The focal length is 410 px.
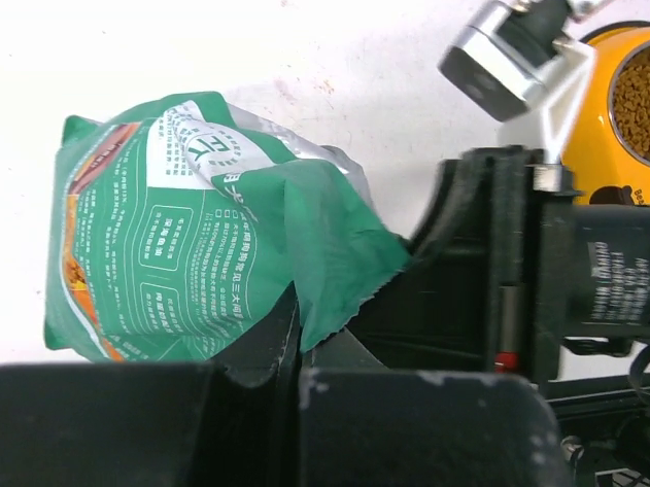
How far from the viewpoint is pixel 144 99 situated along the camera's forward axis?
42.3 centimetres

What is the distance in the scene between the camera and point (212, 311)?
0.156 metres

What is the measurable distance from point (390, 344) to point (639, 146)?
456 mm

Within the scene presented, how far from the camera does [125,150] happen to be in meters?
0.171

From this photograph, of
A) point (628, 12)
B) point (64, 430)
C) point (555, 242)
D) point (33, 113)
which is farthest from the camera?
point (628, 12)

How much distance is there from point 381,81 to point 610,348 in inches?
13.92

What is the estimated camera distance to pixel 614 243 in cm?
15.2

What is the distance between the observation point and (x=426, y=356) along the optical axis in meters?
0.163

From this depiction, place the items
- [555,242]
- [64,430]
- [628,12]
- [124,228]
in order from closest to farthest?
1. [64,430]
2. [555,242]
3. [124,228]
4. [628,12]

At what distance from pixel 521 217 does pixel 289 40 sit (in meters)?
0.374

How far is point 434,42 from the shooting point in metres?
0.447

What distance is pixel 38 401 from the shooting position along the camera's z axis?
0.102 feet

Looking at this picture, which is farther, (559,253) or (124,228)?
(124,228)

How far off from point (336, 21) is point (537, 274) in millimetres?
391

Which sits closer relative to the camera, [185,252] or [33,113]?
[185,252]

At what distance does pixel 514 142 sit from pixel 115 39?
0.422 metres

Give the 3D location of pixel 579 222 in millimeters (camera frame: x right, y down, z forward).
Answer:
(100, -8, 158)

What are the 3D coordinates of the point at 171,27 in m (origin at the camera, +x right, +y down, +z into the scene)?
(-0.162, -0.228, 0.423)

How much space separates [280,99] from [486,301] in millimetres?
351

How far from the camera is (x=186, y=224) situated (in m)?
0.160

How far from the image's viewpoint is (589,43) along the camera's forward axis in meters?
0.455

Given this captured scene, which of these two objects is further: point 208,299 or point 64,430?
point 208,299

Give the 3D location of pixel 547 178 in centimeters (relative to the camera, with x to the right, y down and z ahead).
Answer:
(7.6, -2.2, 13.7)
